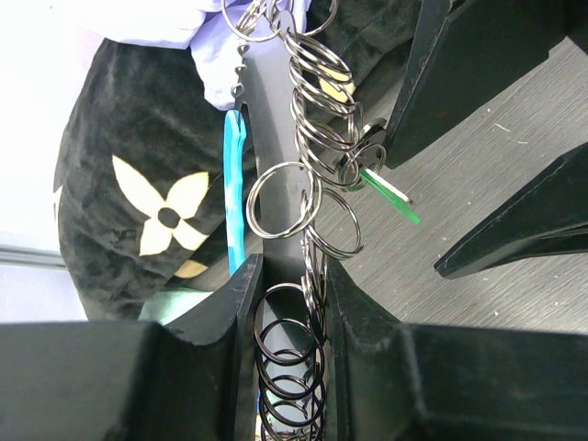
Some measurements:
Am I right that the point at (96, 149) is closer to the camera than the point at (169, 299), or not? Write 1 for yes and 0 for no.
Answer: 1
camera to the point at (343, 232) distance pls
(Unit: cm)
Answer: Roughly 44.8 centimetres from the viewpoint.
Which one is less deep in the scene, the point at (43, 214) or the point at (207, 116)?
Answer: The closer one is the point at (207, 116).
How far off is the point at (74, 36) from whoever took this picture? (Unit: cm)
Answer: Its depth is about 52.8 centimetres.
